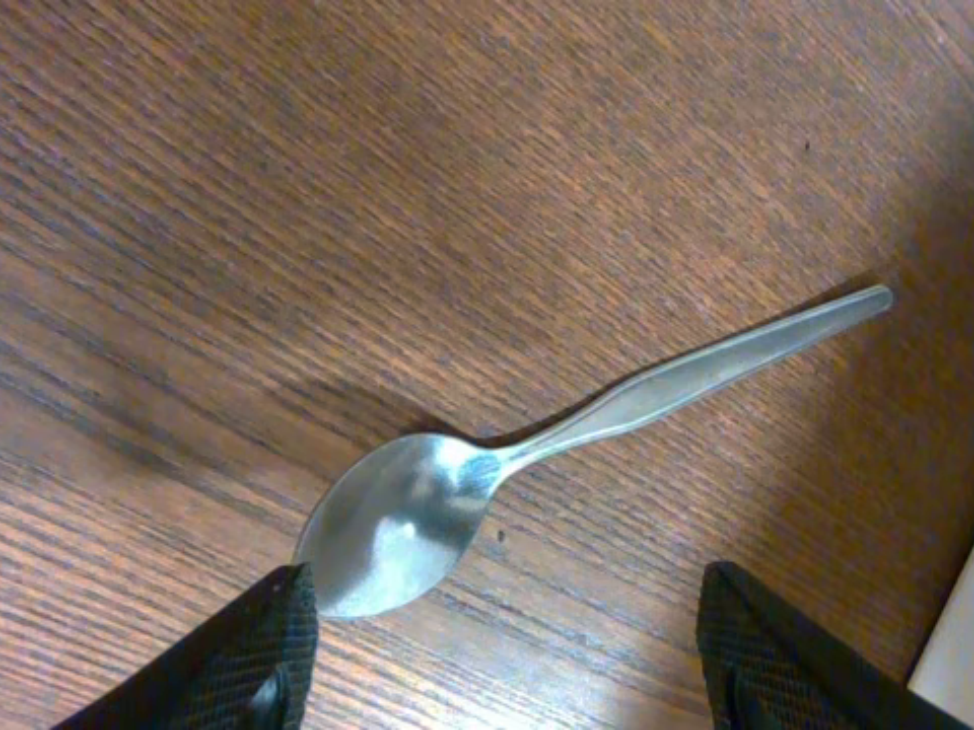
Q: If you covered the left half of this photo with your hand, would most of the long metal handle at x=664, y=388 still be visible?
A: yes
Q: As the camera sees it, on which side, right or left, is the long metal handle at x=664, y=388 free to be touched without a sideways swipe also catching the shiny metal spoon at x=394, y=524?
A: right
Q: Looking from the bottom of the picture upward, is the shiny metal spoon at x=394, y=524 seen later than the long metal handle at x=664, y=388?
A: no
